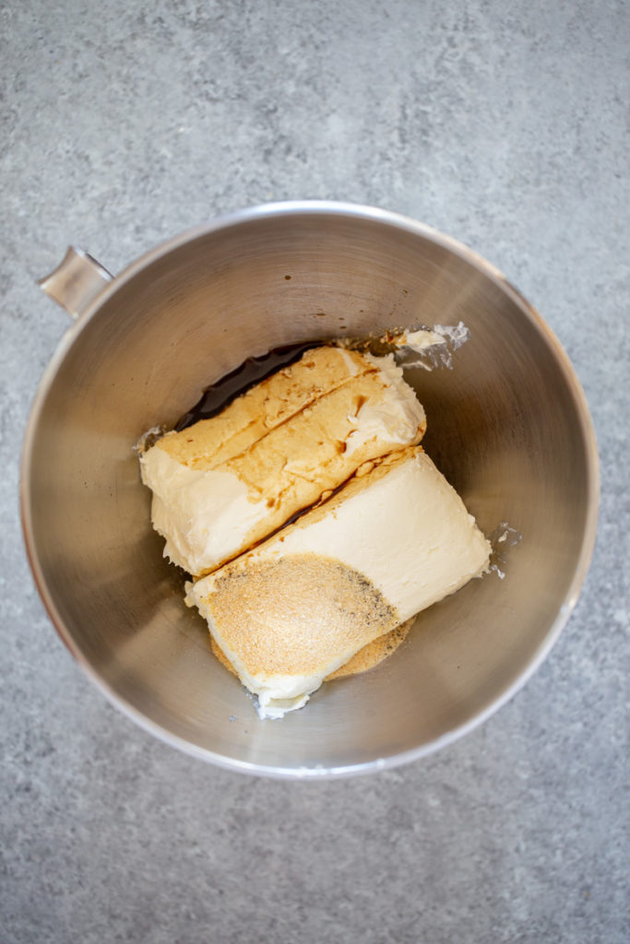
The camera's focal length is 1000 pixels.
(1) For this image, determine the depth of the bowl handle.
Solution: 35.8 cm
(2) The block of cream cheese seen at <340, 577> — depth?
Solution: 41.0 cm
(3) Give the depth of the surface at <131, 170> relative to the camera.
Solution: 45.3 cm
